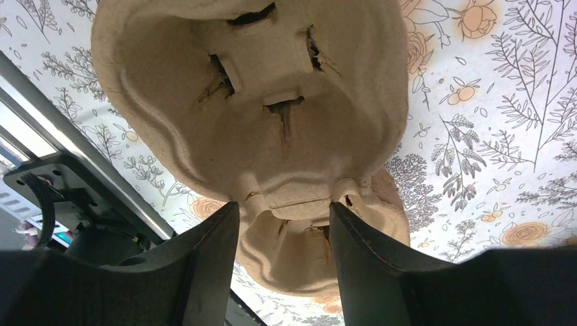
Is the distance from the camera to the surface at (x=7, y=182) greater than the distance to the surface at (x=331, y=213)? Yes
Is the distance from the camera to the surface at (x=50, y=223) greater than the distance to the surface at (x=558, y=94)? Yes
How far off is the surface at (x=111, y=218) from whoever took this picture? 27.3cm
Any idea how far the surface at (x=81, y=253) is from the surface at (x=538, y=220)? 40.9cm
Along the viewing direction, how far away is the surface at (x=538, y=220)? 27.0cm
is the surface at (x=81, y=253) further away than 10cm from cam Yes
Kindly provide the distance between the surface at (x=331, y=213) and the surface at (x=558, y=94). 17.4cm
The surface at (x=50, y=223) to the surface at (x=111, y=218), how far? 5.3cm
